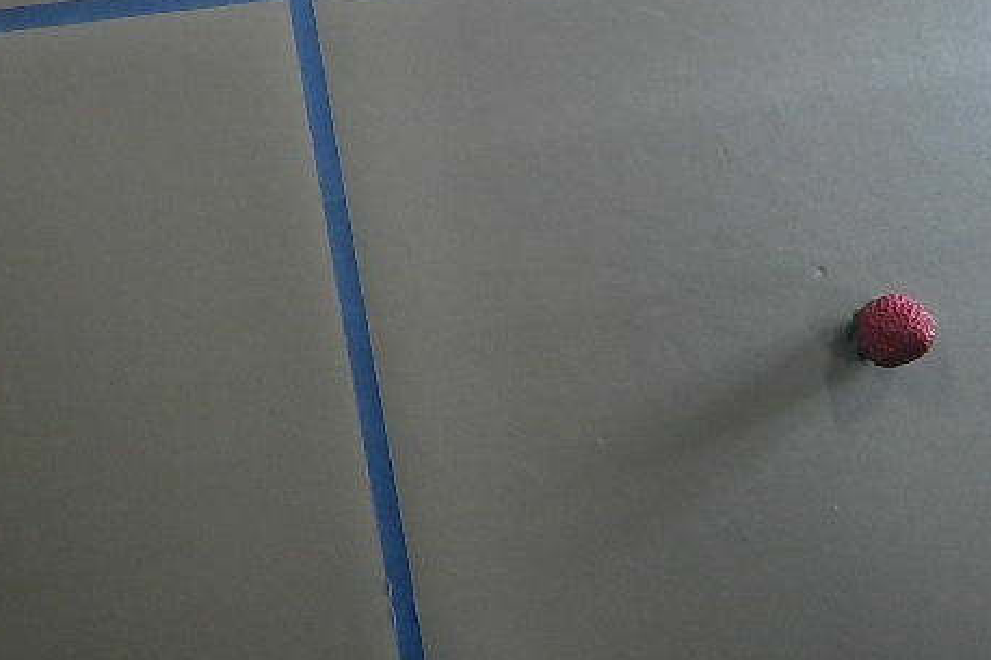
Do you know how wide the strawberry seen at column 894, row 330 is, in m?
Around 0.032 metres.
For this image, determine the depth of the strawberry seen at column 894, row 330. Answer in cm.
Around 41.6 centimetres.
